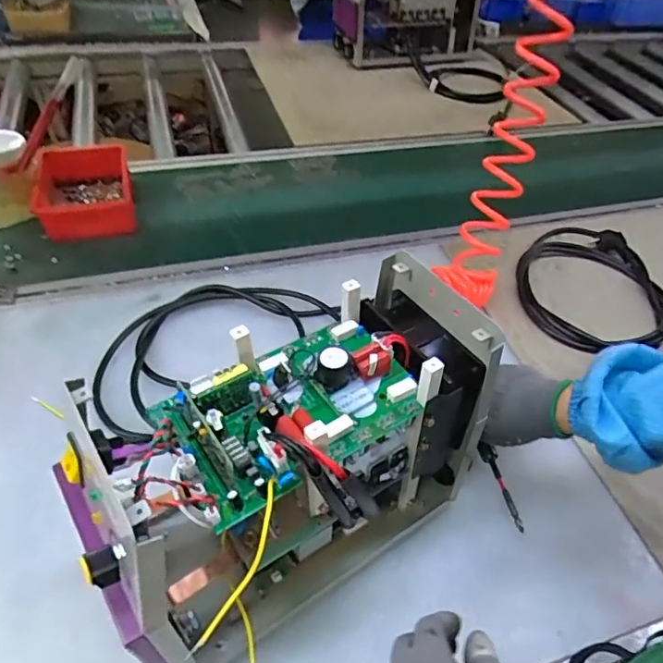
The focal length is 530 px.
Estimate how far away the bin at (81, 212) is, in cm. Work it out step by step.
Opposite edges: (30, 193), (133, 193)
Physical size ≈ 17.1 cm
Size in the image = 133 − 30 = 103 px
Depth = focal length × physical size ÷ size in the image = 530 × 17.1 ÷ 103 = 88.0 cm
